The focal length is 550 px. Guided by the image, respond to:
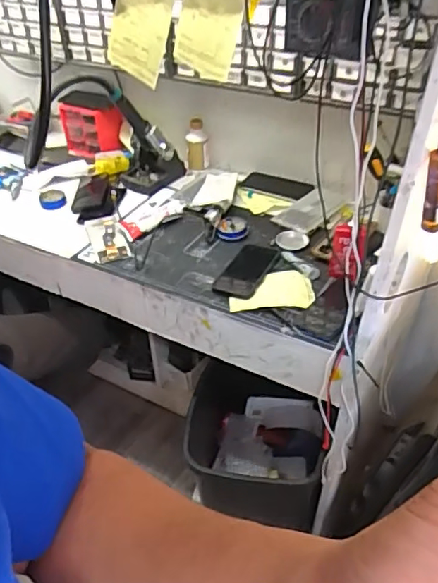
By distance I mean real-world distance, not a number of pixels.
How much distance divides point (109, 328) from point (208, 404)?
561mm

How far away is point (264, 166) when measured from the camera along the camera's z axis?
1380mm

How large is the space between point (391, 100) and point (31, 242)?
28.45 inches

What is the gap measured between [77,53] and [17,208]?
0.34 metres

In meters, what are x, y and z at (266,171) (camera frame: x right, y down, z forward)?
(0.111, -0.274, 1.386)

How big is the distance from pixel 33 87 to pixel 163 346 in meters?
0.77

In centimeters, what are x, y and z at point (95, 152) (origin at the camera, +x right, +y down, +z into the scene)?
(-30.8, -32.7, 139.7)

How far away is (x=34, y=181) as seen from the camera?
4.373 feet

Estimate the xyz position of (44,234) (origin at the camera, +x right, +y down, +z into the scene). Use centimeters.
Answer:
(-37.0, -11.0, 115.9)

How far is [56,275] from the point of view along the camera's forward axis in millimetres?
1142

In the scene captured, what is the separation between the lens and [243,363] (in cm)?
101.1

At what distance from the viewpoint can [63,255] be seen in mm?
1101

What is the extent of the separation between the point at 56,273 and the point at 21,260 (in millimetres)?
94

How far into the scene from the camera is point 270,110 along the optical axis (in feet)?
4.13

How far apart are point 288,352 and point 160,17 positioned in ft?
1.83

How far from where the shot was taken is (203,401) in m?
1.38

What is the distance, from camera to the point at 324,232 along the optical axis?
1148 millimetres

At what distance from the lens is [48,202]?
1236 millimetres
